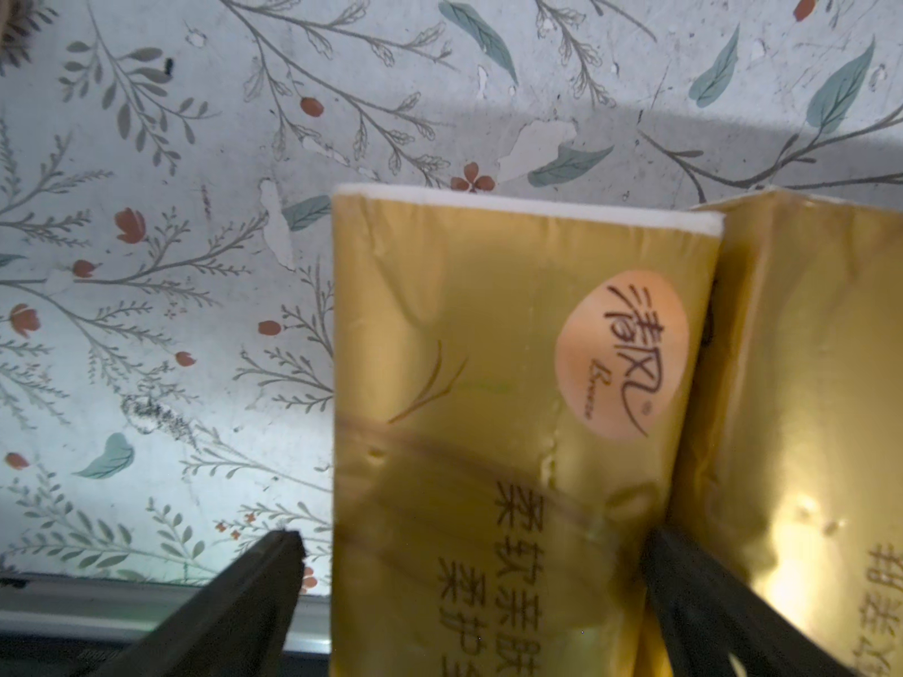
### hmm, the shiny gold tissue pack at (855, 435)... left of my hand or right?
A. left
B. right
B

